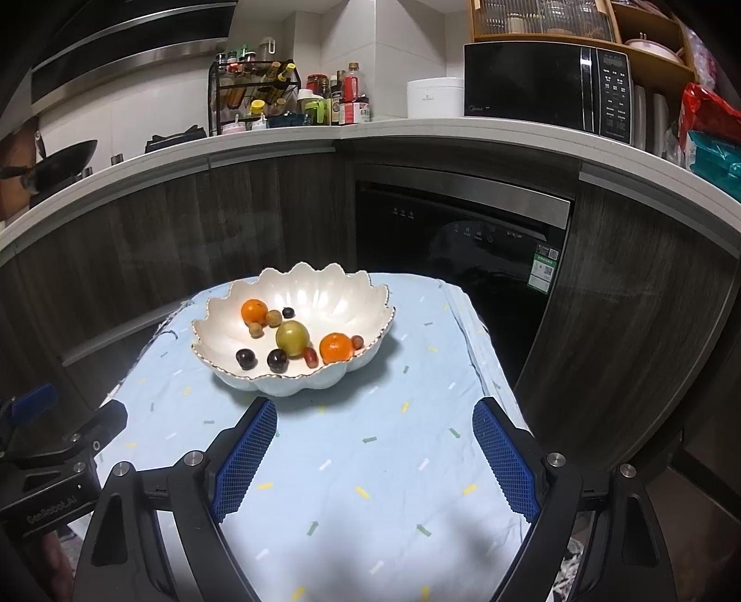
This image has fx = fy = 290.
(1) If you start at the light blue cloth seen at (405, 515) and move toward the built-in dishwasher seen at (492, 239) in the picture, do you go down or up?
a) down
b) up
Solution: b
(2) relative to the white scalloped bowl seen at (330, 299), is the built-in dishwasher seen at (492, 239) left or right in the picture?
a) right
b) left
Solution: a
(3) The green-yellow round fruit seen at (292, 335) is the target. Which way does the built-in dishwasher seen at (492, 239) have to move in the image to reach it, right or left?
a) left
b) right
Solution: a
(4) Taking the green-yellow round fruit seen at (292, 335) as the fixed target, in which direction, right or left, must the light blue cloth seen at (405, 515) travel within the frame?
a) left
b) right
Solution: a
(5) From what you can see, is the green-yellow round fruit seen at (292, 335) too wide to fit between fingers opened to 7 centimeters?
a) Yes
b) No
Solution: b
